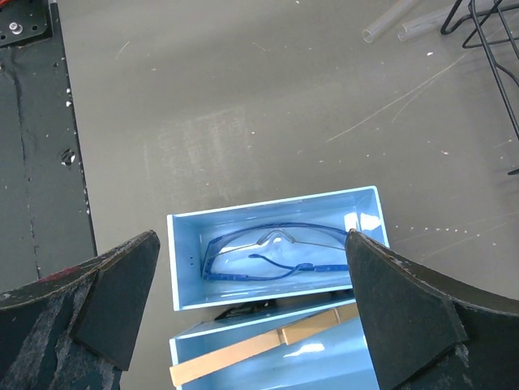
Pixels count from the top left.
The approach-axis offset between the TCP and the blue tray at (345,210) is 10.9 cm.
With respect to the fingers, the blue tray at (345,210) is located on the right.
